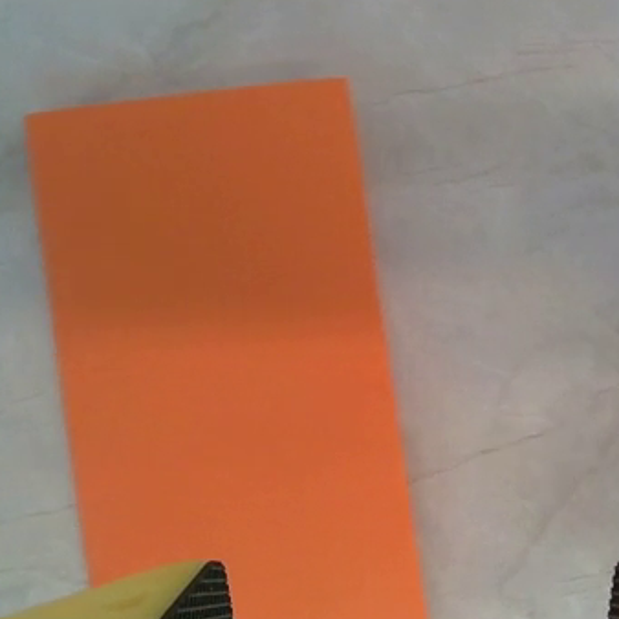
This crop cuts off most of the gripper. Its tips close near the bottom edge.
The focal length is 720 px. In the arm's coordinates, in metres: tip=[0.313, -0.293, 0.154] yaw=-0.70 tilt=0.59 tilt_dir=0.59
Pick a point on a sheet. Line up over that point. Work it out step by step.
Sheet: pixel (222, 398)
Spot straight below the gripper: (337, 489)
Offset right in the image ≈ -0.035 m
Offset up in the image ≈ 0.028 m
Image right, in the arm's axes = (cos(yaw), sin(yaw)) = (cos(-0.70), sin(-0.70)) = (0.765, -0.644)
Image up, in the arm's axes = (-sin(yaw), cos(yaw)) = (0.644, 0.765)
Move = offset right × image right + offset up × image up = -0.035 × (0.765, -0.644) + 0.028 × (0.644, 0.765) = (-0.009, 0.044) m
Target = tip + move = (0.313, -0.293) + (-0.009, 0.044) = (0.304, -0.249) m
Length of the move = √((-0.009)² + 0.044²) = 0.045 m
Lined up before the move (within 0.02 m)? 0.045 ≥ 0.02, so no
